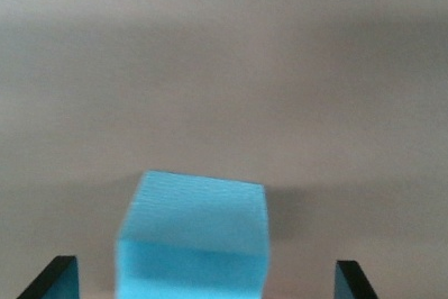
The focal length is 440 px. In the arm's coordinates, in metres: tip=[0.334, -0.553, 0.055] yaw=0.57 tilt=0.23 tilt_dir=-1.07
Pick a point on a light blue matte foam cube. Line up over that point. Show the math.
Light blue matte foam cube: at (192, 244)
Spot straight below the gripper: (207, 281)
Offset right in the image: about -0.006 m
Offset up in the image: about 0.013 m
Image right, in the arm's axes = (cos(yaw), sin(yaw)) = (cos(0.57), sin(0.57)) = (0.842, 0.540)
Image up, in the arm's axes = (-sin(yaw), cos(yaw)) = (-0.540, 0.842)
Move = offset right * image right + offset up * image up = -0.006 * (0.842, 0.540) + 0.013 * (-0.540, 0.842) = (-0.012, 0.008) m
Target = tip + move = (0.334, -0.553) + (-0.012, 0.008) = (0.322, -0.545) m
Length of the move = sqrt((-0.012)^2 + 0.008^2) = 0.014 m
Already lined up (within 0.02 m)? 0.014 < 0.02, so yes
